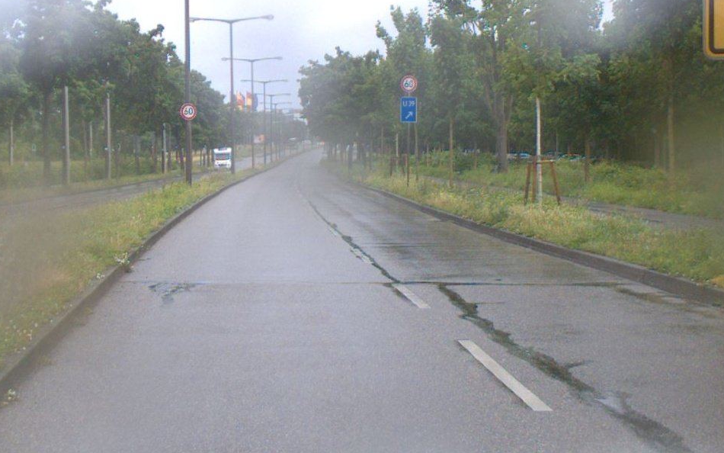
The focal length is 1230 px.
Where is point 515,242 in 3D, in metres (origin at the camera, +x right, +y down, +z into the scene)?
(2.89, 0.27, 23.62)

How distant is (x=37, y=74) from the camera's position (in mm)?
60277

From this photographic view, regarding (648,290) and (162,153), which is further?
(162,153)

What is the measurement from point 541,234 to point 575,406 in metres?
14.7

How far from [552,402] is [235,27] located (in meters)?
39.5

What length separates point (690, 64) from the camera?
15.1 m

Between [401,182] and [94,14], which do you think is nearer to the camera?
[401,182]

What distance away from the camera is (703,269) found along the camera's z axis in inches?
580

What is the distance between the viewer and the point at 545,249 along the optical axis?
21.4 meters

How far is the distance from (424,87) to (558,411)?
42.4m

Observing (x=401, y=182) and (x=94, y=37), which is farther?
(x=94, y=37)

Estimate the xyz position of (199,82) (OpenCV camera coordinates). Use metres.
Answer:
(-6.22, -5.23, 46.49)

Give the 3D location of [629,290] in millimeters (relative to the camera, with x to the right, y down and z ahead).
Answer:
(3188, 716, 14990)

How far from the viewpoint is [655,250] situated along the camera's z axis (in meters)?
16.7

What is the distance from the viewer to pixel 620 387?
8.45 metres

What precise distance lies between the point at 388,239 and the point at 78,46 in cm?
2025

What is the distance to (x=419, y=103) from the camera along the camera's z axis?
46.5 metres

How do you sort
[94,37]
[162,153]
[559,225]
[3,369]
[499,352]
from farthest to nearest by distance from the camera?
[94,37] > [162,153] > [559,225] > [499,352] > [3,369]

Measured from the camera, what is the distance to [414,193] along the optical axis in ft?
143

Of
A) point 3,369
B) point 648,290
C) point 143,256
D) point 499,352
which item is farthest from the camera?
point 143,256

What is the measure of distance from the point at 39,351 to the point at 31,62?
2120 inches

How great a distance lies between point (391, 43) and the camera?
50453 mm

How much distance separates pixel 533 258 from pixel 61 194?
42.4 metres
